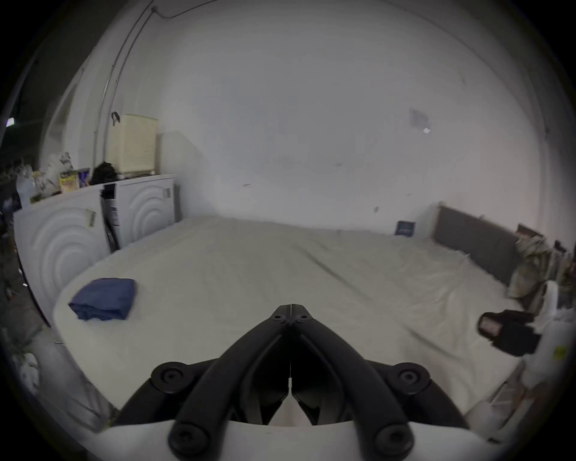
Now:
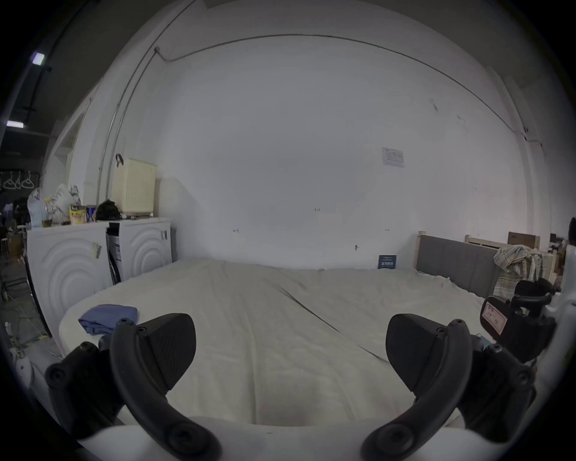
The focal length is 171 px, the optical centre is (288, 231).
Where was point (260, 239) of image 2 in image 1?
[273, 194]
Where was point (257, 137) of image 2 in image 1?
[272, 85]
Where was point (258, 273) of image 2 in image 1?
[272, 232]
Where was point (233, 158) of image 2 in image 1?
[244, 107]
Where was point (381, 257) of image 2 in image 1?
[399, 222]
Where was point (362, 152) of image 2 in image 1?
[388, 110]
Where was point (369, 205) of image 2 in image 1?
[393, 166]
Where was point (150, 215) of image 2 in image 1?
[151, 173]
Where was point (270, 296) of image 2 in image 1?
[289, 258]
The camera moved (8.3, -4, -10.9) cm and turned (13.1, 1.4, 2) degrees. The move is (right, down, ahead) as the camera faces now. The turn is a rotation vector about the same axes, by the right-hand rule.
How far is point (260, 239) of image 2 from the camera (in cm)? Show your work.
Match in image 1: (273, 194)
Lens distortion: small
Corrected for the turn = (273, 194) rotated by (-13.1, -1.4, -2) degrees = (269, 234)
Parallax in x = 269 - 260 = 9 px, too small to triangulate
Depth ~ 135.4 cm
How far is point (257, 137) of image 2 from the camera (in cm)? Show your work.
Match in image 1: (272, 85)
Lens distortion: too large to triangulate
Depth ~ 129.5 cm
